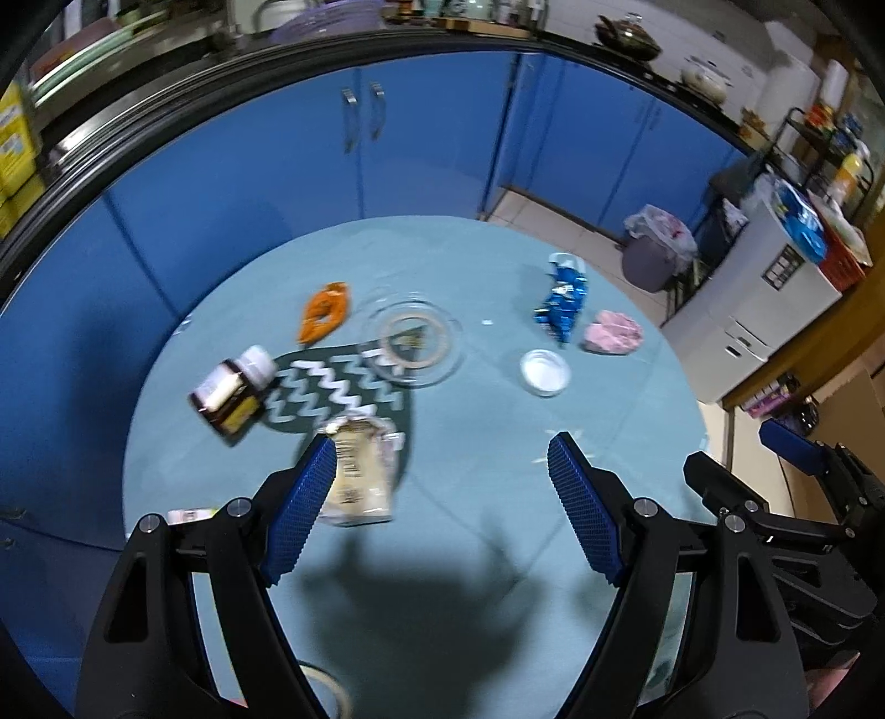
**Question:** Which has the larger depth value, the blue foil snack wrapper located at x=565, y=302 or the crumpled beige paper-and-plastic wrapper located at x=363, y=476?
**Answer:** blue foil snack wrapper

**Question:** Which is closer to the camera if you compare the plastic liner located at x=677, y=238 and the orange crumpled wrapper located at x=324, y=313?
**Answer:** orange crumpled wrapper

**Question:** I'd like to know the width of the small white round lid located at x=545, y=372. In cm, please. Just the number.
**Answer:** 4

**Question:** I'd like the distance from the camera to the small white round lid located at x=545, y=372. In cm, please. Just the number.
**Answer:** 28

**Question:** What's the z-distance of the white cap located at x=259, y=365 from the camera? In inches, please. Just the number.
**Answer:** 9

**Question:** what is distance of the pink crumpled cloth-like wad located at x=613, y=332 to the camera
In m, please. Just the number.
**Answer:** 0.29

